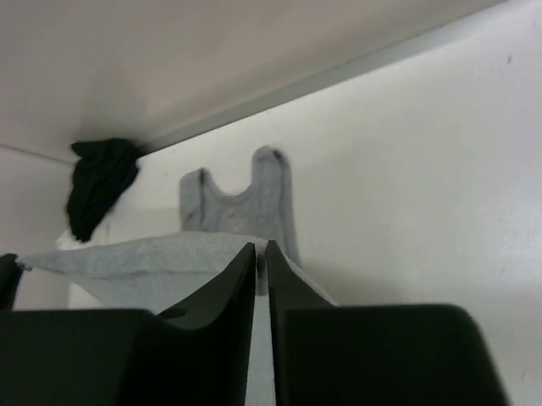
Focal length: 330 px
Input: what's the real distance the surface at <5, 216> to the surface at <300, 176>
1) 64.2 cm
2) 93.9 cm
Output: 1)
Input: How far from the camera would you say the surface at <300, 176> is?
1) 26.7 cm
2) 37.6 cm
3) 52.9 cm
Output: 2)
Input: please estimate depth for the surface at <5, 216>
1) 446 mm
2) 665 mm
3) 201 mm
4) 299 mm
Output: 2)
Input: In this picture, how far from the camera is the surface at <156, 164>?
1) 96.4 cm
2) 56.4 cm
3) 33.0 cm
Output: 2)
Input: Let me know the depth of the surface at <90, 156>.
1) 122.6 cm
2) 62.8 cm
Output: 2)
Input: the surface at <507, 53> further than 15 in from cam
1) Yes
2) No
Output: 2)
